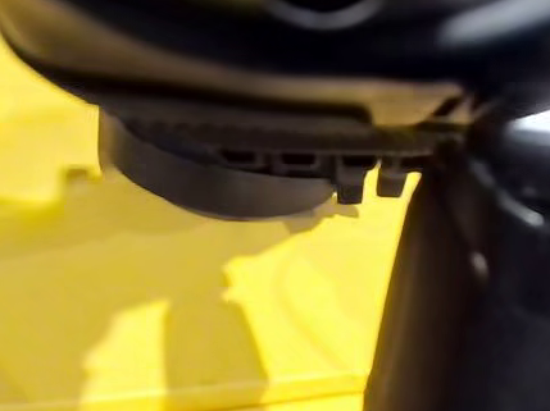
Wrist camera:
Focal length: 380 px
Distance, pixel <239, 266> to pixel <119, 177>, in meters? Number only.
0.079
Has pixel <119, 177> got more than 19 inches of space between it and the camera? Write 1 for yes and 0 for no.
0
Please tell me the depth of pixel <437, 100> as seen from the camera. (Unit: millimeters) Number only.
50
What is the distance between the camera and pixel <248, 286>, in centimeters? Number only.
19.2
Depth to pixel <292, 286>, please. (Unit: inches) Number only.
7.7
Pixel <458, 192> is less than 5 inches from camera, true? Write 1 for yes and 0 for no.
1
